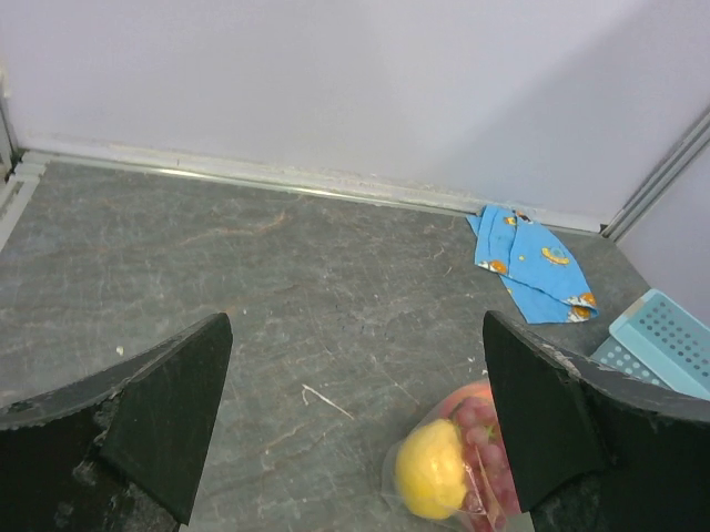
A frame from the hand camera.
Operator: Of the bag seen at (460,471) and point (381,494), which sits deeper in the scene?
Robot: Point (381,494)
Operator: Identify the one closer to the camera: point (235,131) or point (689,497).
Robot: Point (689,497)
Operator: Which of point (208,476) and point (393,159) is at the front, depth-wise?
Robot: Point (208,476)
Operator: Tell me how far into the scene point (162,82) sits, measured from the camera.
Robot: 62.5 centimetres
